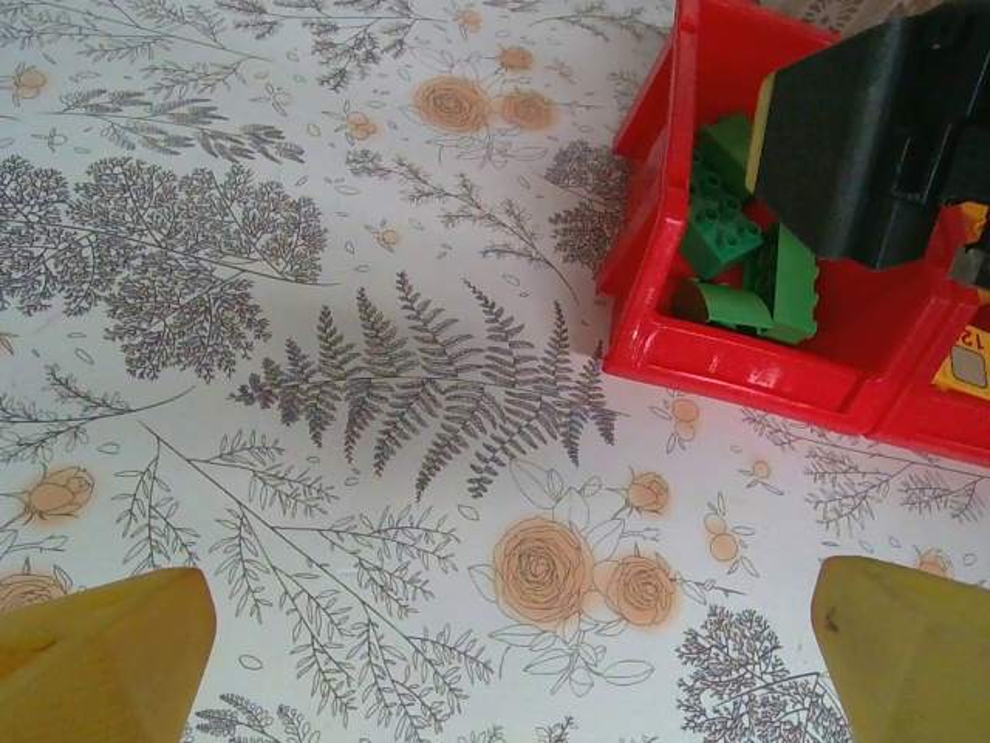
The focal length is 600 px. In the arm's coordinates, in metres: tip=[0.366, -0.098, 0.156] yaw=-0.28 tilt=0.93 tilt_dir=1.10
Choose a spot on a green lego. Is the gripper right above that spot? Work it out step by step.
Green lego: pixel (720, 236)
Going straight down, the gripper lands at: (415, 636)
Gap right in the image ≈ 0.133 m
Gap up in the image ≈ 0.175 m
Image right, in the arm's axes = (cos(yaw), sin(yaw)) = (cos(-0.28), sin(-0.28)) = (0.961, -0.276)
Image up, in the arm's axes = (-sin(yaw), cos(yaw)) = (0.276, 0.961)
Move = gap right × image right + gap up × image up = 0.133 × (0.961, -0.276) + 0.175 × (0.276, 0.961) = (0.176, 0.131) m
New position = tip + move = (0.366, -0.098) + (0.176, 0.131) = (0.542, 0.033) m
Distance to move = √(0.176² + 0.131²) = 0.219 m
Lined up (within 0.02 m)? 0.219 ≥ 0.02, so no
